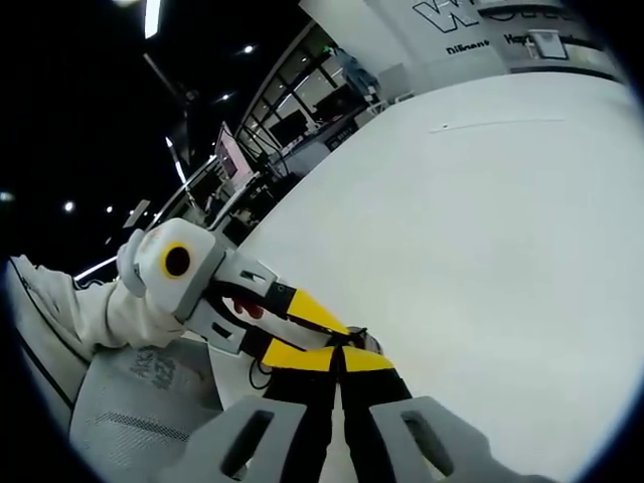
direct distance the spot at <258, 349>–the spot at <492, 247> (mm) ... 192
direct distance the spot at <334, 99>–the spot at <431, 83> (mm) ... 1589
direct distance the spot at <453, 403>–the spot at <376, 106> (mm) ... 2575
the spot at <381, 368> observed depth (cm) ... 7.9
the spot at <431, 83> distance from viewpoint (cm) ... 147.8
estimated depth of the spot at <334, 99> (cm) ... 261.6
